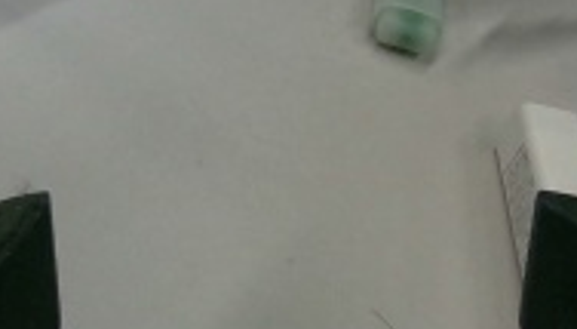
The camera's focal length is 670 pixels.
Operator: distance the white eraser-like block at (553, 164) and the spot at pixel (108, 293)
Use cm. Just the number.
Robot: 12.3
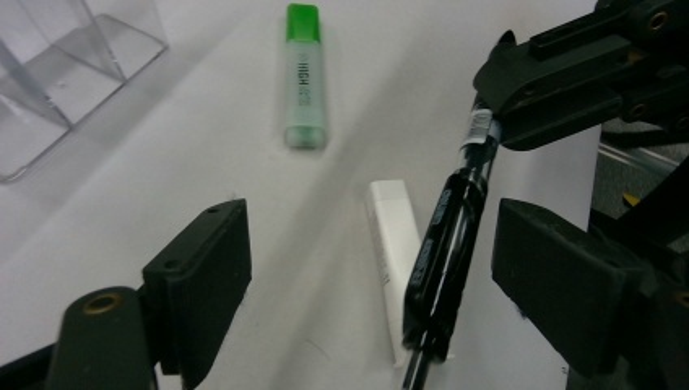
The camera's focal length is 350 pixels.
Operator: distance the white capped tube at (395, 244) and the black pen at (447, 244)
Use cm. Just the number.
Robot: 6.9
